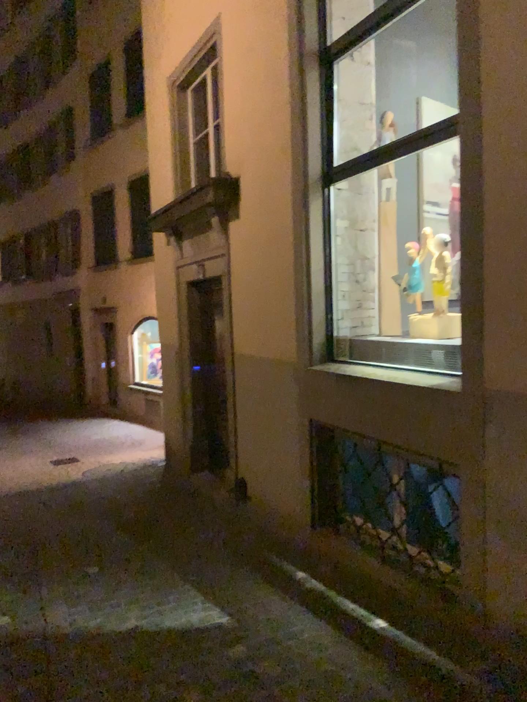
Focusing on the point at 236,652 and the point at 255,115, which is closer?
the point at 236,652

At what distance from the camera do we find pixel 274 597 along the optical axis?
354 centimetres

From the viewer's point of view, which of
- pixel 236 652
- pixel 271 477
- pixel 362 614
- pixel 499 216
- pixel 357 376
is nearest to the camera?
pixel 499 216

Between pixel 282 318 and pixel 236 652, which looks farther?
pixel 282 318

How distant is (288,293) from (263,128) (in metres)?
1.30

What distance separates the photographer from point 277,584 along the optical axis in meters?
3.75

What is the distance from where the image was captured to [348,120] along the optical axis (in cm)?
456

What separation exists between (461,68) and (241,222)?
2.46 m

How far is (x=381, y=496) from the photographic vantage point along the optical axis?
383cm

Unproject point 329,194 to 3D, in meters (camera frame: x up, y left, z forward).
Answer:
(1.11, -0.50, 4.37)

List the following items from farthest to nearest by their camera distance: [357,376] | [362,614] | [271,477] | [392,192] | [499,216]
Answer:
1. [271,477]
2. [392,192]
3. [357,376]
4. [362,614]
5. [499,216]

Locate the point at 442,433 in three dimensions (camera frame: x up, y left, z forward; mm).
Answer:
(-474, -944, 3076)

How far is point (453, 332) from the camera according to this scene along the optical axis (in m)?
3.78

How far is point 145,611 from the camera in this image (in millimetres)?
3473

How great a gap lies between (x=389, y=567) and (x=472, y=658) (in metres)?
0.99

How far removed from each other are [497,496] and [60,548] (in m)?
3.39

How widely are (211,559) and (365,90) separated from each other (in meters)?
3.76

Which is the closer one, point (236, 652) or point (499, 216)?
point (499, 216)

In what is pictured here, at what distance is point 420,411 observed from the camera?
3.23 meters

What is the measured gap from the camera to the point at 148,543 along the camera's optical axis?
15.2 ft

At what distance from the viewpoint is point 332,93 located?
166 inches

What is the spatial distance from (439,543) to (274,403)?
1793 mm

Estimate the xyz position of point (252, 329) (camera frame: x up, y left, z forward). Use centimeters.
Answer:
(12, 8, 499)
